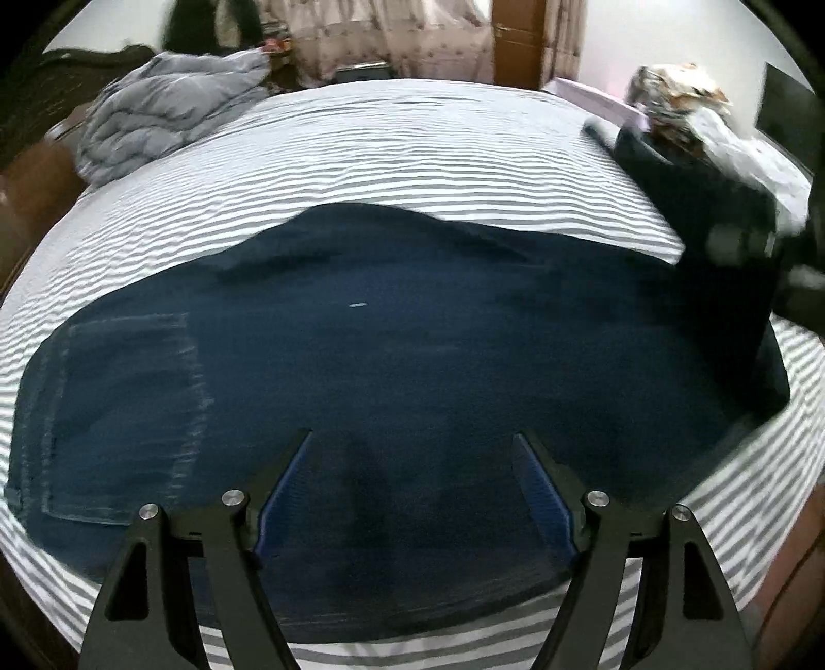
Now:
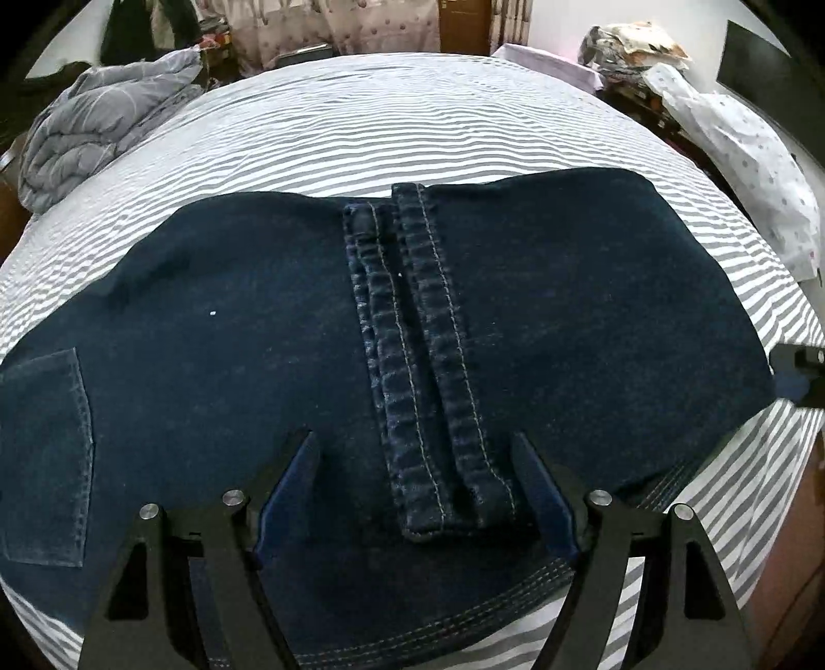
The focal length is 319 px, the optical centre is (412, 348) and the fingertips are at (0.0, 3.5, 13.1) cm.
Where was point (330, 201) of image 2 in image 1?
[457, 226]
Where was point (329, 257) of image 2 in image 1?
[447, 272]
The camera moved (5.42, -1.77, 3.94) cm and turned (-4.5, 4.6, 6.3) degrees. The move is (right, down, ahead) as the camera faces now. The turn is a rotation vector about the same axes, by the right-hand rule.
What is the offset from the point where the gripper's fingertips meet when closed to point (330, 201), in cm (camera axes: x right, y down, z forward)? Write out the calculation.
Same point in image 1: (457, 226)
Lens distortion: too large to triangulate
Depth by eye: about 17.4 cm
Right of the camera: about -5.0 cm
Down from the camera: about -8.9 cm
From the fingertips = (right, down, depth) - fingertips = (-5.0, -8.9, 17.4) - (0.0, 3.5, 13.1) = (-5.0, -12.4, 4.3) cm
Between the fingers? no
